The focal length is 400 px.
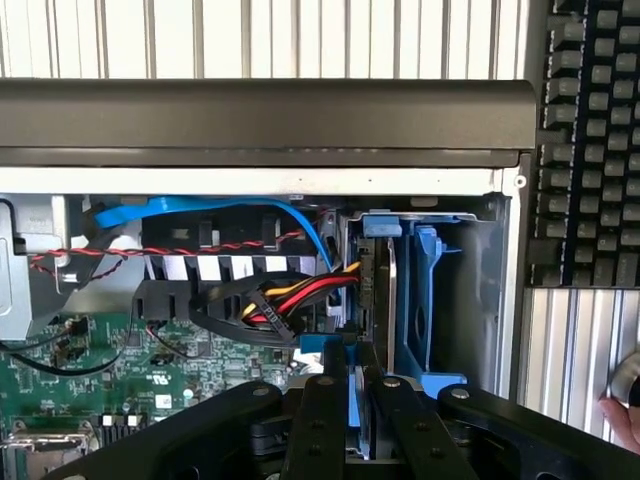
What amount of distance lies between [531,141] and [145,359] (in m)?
0.320

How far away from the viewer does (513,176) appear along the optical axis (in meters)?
0.160

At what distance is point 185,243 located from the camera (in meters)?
0.234

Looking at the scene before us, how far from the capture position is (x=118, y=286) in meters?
0.333

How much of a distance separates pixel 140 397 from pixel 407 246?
10.47 inches

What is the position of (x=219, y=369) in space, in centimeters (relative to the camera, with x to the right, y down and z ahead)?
(-8.4, 10.5, 32.9)

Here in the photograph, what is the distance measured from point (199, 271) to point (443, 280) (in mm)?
148

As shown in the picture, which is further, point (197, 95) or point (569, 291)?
point (569, 291)

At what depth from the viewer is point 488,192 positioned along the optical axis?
0.162 meters

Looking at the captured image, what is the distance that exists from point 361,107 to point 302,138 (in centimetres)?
2.7

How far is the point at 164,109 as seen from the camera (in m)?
0.157

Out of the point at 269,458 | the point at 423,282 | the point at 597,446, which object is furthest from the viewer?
the point at 423,282

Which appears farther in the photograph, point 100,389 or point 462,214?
point 100,389

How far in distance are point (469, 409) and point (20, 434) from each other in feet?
1.294

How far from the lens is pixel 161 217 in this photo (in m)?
0.230

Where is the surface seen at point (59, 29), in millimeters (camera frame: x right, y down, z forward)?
(-214, -176, 319)

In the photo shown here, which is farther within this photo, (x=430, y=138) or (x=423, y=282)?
(x=423, y=282)

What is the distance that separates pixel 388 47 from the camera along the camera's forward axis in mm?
324

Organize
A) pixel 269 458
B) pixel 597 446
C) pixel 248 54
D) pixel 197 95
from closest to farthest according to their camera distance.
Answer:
pixel 597 446 → pixel 269 458 → pixel 197 95 → pixel 248 54

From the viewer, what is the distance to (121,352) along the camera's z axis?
316 millimetres

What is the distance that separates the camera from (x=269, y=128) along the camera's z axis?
0.157 m

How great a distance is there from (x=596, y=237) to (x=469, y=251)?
0.537ft

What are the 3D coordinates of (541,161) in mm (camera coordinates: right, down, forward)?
(172, -64, 303)
